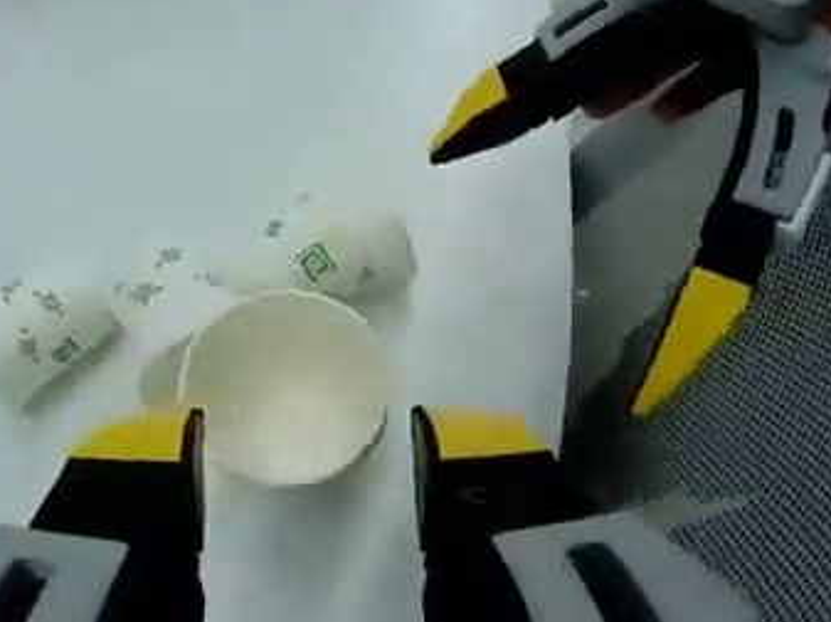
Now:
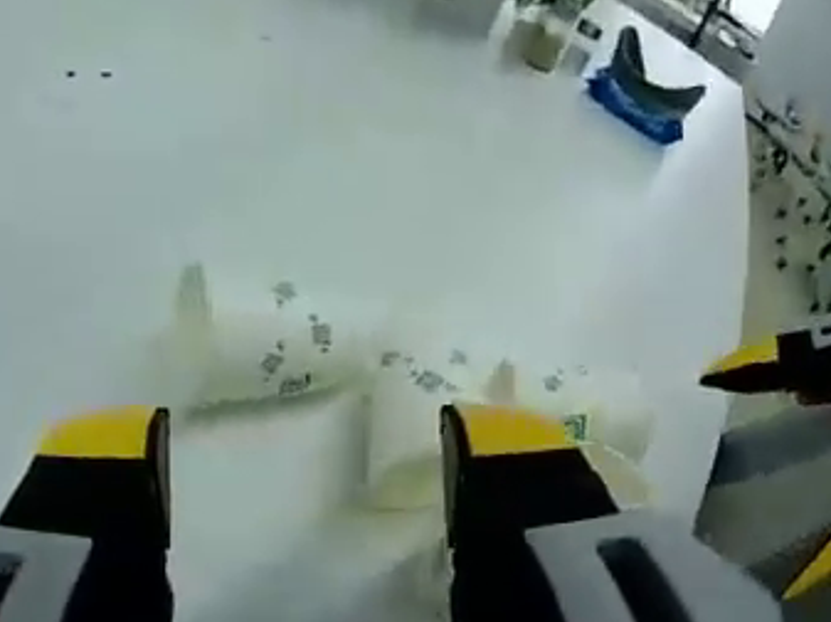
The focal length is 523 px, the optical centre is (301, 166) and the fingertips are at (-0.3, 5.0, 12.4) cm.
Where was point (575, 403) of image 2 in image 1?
[303, 237]
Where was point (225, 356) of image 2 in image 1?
out of view
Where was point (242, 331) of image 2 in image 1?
out of view
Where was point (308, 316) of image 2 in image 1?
[33, 294]
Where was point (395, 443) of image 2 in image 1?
[140, 356]
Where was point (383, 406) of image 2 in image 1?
[126, 332]
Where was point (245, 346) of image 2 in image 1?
[2, 345]
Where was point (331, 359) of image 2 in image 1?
[76, 316]
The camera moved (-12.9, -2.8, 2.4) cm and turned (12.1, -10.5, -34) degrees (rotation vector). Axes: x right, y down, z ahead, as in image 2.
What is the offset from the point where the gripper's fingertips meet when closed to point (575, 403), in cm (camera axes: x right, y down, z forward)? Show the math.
In image 1: (303, 237)
Lens distortion: too large to triangulate
Depth by eye: about 22.4 cm
Right of the camera: about 14.2 cm
Down from the camera: about 12.3 cm
From the fingertips = (right, down, depth) - fingertips = (14.2, 12.3, 22.4) - (-0.3, 5.0, 12.4) = (14.5, 7.3, 10.0) cm
Between the fingers? no
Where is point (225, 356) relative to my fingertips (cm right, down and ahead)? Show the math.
In image 1: out of view, so can't triangulate
Depth by eye: about 21.1 cm
Right of the camera: about -3.2 cm
Down from the camera: about 8.1 cm
From the fingertips = (right, down, depth) - fingertips = (-3.2, 8.1, 21.1) - (-0.3, 5.0, 12.4) = (-2.9, 3.1, 8.7) cm
Between the fingers? no
